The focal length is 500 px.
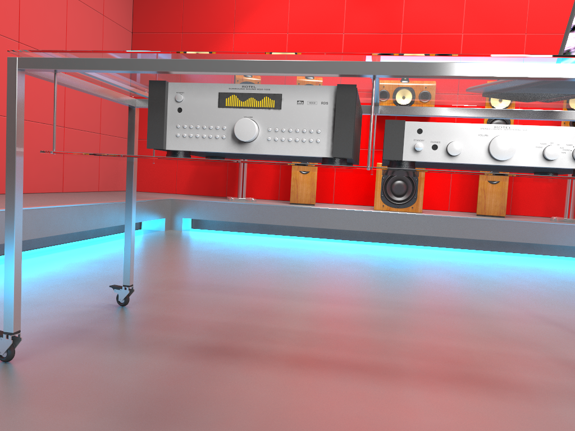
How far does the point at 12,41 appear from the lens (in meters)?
3.22

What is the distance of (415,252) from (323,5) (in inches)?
93.8

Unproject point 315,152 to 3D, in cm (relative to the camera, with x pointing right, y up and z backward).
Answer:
(6, 13, -100)

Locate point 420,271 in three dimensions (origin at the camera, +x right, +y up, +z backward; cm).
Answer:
(70, -30, -263)

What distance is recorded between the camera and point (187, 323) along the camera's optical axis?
149 cm

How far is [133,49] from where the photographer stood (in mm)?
4725

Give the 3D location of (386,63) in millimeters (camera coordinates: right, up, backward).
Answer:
(182, 281, -922)

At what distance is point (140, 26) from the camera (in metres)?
4.70

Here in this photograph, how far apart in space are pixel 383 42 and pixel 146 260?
2932 millimetres

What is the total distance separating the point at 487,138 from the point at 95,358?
992 mm

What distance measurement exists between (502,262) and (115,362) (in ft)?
8.61

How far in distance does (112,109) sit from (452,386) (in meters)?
4.08

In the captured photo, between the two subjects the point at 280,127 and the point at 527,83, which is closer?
the point at 280,127

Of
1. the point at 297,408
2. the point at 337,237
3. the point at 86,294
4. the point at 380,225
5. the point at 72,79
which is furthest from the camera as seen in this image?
the point at 337,237

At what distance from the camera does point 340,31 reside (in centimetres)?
437

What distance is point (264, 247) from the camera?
128 inches

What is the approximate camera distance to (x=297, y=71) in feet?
3.13

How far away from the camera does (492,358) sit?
1334 mm

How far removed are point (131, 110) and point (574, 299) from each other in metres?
1.94

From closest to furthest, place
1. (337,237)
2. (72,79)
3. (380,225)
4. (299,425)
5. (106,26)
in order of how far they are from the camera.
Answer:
(299,425), (72,79), (380,225), (337,237), (106,26)

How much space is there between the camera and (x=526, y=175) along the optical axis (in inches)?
35.4

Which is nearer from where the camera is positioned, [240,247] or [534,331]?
[534,331]

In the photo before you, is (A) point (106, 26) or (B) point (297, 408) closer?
(B) point (297, 408)
